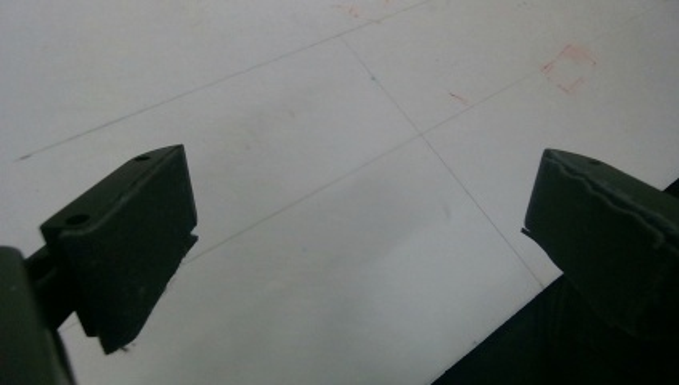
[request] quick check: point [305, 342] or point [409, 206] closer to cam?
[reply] point [305, 342]
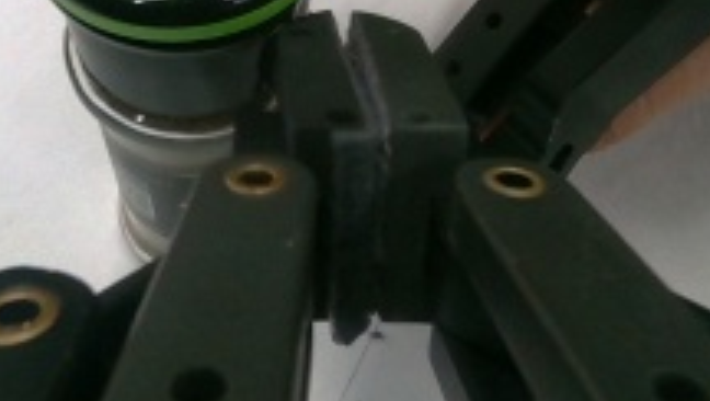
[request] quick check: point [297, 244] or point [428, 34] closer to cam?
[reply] point [297, 244]
